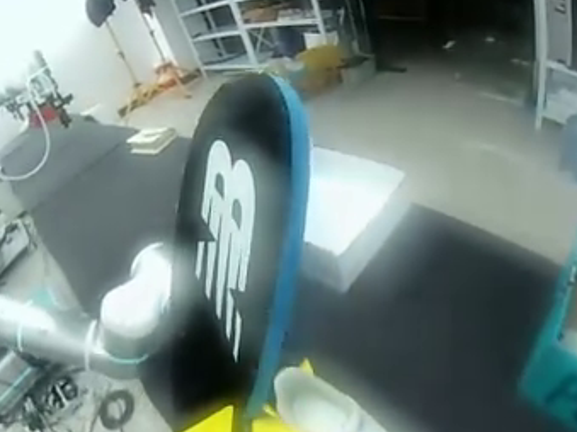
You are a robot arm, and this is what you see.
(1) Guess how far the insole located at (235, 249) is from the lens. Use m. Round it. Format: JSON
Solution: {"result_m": 0.12}
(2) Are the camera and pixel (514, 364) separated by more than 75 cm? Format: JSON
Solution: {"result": false}
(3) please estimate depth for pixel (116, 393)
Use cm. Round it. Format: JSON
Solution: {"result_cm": 141}
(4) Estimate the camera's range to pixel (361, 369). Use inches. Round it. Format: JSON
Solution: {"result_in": 21}
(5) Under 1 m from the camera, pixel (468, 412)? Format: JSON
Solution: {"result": true}
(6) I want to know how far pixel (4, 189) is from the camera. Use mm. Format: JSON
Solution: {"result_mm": 3130}
